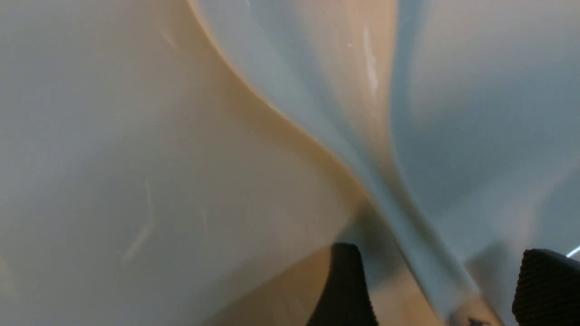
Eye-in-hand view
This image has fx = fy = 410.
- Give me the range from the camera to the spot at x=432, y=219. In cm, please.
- Estimated at 12.0 cm.
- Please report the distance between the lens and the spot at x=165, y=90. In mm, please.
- I'd estimate 105 mm.
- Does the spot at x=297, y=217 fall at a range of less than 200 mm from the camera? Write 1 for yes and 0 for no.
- 1
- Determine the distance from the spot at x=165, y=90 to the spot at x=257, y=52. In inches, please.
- Just about 1.0 in.
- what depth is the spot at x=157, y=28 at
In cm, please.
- That's 10.2 cm.
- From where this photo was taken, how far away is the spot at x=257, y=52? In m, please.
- Looks like 0.104 m.
